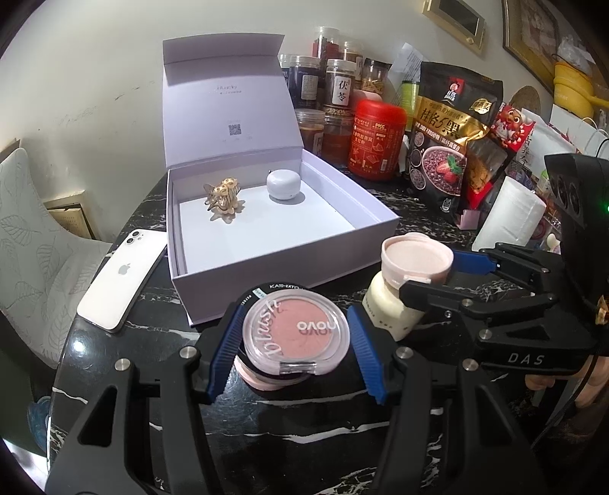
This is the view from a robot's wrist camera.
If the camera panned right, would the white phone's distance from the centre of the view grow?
Yes
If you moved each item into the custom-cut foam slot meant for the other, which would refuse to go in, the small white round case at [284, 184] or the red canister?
The red canister
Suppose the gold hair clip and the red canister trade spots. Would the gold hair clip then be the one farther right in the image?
Yes
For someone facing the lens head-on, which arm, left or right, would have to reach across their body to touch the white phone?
Left
